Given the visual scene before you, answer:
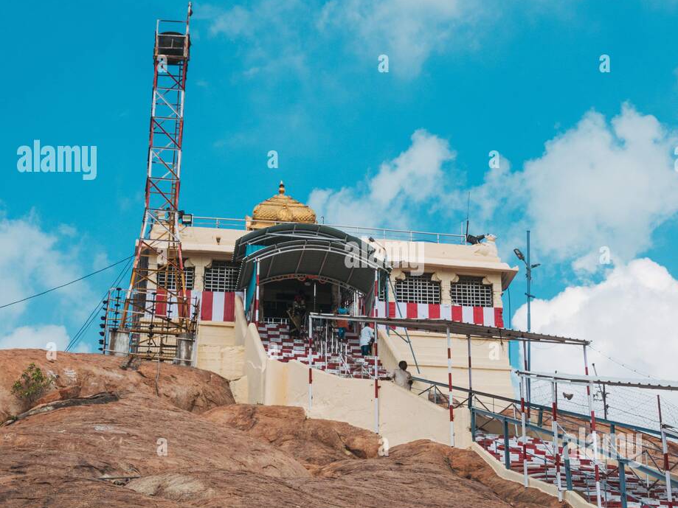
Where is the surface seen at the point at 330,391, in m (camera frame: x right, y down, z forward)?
(-0.25, 3.82, 26.30)

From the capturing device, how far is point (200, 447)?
61.5ft

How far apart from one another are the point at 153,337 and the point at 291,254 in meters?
6.34

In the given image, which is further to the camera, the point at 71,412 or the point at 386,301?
the point at 386,301

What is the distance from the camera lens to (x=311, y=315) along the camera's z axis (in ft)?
86.9

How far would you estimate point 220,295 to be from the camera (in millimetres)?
37794

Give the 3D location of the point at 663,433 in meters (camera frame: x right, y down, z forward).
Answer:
(5.91, 3.26, 16.92)

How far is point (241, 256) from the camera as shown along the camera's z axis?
33.6 meters

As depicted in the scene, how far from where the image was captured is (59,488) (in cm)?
1335

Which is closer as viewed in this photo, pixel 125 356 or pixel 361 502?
pixel 361 502

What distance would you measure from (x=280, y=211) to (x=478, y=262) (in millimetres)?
8989

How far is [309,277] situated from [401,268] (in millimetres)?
7420

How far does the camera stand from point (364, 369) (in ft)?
103

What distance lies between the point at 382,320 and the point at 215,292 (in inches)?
520

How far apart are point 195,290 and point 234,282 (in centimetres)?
157

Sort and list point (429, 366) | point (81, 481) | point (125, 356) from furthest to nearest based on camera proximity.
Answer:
point (429, 366) → point (125, 356) → point (81, 481)

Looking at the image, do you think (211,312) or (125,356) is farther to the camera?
(211,312)

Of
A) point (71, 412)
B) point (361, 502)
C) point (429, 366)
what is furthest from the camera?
point (429, 366)

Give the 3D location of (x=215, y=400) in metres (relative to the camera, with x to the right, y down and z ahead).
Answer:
(-3.72, 4.42, 28.58)

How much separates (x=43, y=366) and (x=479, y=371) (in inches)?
697

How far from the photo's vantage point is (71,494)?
42.8 ft

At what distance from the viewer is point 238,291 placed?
35787 millimetres

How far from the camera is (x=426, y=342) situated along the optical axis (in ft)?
125
